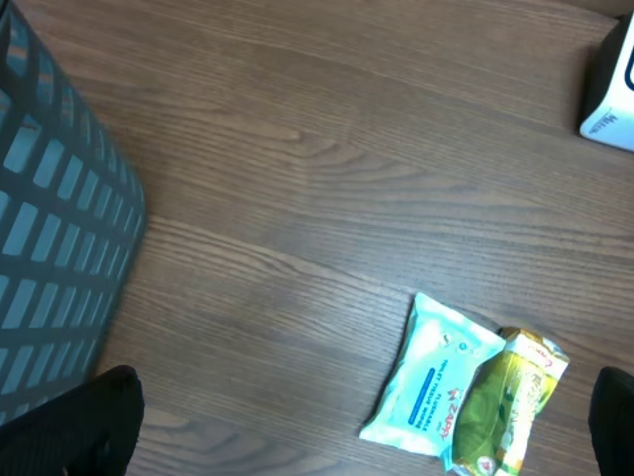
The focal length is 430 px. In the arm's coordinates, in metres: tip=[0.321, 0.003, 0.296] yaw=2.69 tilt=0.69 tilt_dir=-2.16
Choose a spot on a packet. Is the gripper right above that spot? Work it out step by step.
Packet: at (447, 345)
Where the gripper would land: (320, 352)
Gap right in the picture: about 0.109 m
Gap up in the picture: about 0.006 m
Picture right, in the arm's axes = (cos(yaw), sin(yaw)) = (cos(2.69), sin(2.69)) = (-0.900, 0.436)
Picture up, in the arm's axes = (-sin(yaw), cos(yaw)) = (-0.436, -0.900)
Move = gap right * picture right + gap up * picture up = 0.109 * (-0.900, 0.436) + 0.006 * (-0.436, -0.900) = (-0.101, 0.042) m
New position = tip + move = (0.321, 0.003) + (-0.101, 0.042) = (0.220, 0.045) m
Length of the move = sqrt((-0.101)^2 + 0.042^2) = 0.109 m
Lined up (within 0.02 m)? 0.109 >= 0.02, so no
